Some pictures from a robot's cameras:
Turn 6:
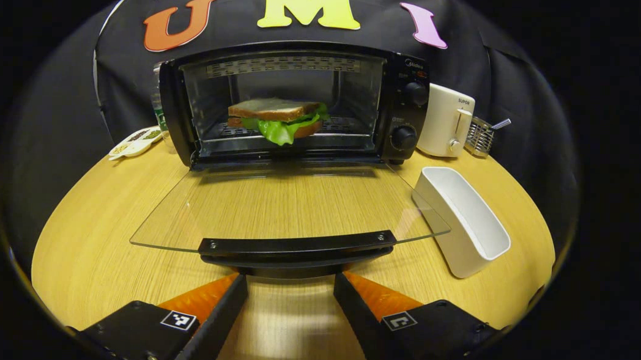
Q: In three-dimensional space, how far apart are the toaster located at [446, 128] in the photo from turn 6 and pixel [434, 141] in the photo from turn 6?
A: 0.038 m
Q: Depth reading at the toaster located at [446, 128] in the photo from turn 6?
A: 0.276 m
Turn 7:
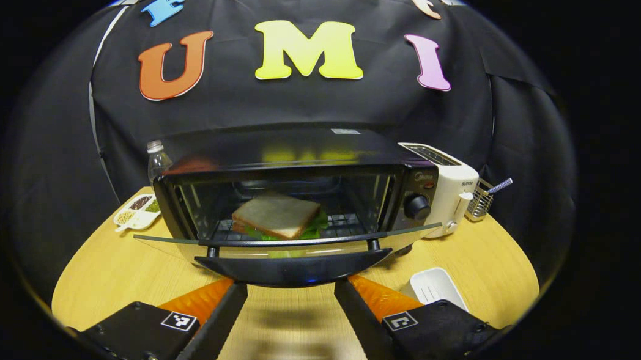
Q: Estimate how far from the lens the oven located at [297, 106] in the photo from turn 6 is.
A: 0.232 m
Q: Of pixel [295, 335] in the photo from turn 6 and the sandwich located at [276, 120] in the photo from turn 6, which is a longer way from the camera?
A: the sandwich located at [276, 120] in the photo from turn 6
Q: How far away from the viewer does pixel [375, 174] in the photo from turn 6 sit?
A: 0.262 m
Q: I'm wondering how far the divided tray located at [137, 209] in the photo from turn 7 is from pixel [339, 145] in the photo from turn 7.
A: 0.492 m
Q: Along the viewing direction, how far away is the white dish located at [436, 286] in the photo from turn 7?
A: 0.194 m
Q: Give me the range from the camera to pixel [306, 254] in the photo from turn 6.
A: 0.112 m
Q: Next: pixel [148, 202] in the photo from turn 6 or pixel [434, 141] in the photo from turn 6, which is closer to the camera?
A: pixel [148, 202] in the photo from turn 6
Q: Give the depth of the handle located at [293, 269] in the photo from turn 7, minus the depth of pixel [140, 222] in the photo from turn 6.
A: -0.051 m
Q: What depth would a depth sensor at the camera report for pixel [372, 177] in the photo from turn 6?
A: 0.255 m
